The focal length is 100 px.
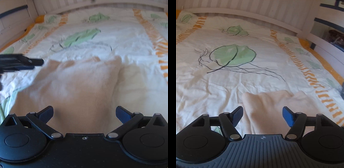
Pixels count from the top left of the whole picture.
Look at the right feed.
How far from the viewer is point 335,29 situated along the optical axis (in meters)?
0.709

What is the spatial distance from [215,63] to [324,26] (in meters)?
1.861

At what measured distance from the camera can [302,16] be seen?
1.086 meters

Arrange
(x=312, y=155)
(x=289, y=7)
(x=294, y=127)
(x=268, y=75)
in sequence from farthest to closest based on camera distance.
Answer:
(x=289, y=7)
(x=268, y=75)
(x=294, y=127)
(x=312, y=155)

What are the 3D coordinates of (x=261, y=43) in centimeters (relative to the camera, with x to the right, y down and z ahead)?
(1.1, -31.0, 69.7)

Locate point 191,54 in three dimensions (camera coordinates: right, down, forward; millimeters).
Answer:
(-324, -140, 351)

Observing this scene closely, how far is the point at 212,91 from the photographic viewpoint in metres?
0.245

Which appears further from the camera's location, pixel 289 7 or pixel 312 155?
pixel 289 7

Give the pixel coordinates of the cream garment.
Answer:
(272, 103)

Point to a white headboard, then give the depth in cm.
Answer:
(238, 11), 86.6 cm

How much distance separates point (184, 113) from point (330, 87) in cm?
68.0

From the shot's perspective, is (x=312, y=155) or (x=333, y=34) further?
(x=333, y=34)

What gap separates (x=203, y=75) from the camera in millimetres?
277

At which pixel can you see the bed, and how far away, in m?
(199, 84), 0.246 m

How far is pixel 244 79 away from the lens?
1.066 feet

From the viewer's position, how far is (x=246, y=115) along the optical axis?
21.0 cm

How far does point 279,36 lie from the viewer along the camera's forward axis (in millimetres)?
1078

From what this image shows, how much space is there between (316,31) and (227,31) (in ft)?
3.943

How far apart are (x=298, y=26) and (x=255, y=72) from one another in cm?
131.0

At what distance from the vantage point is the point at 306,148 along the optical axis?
0.045 m
